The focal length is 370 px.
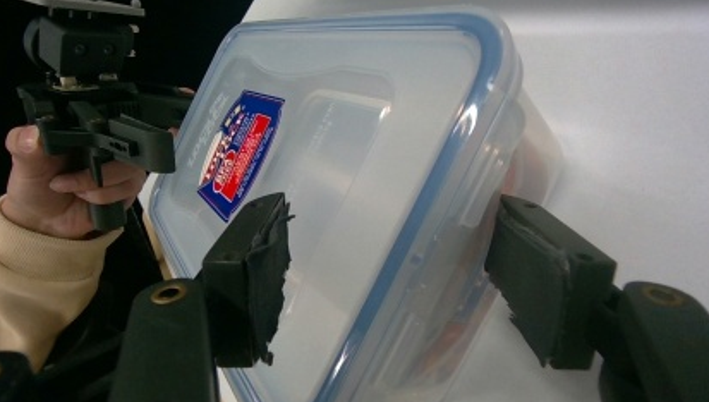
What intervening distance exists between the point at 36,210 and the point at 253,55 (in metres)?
0.221

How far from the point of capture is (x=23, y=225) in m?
0.283

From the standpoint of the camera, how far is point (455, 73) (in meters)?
0.080

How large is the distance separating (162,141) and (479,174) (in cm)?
19.4

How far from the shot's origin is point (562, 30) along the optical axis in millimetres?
150

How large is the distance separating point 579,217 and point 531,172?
0.021 meters

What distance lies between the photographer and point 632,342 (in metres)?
0.055

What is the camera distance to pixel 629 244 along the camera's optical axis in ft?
0.363

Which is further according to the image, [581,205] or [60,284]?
[60,284]

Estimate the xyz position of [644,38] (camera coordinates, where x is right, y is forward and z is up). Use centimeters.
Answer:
(10.1, 12.8, 5.6)

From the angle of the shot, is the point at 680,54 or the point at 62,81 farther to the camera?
the point at 62,81

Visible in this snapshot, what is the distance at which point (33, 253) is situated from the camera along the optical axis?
0.291m

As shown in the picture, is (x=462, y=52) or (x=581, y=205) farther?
(x=581, y=205)

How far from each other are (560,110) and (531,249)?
9.1 cm

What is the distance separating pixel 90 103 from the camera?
9.29 inches

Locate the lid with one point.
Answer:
(354, 150)

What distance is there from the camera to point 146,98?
265 millimetres

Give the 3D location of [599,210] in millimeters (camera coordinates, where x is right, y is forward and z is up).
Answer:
(79, 119, -3)
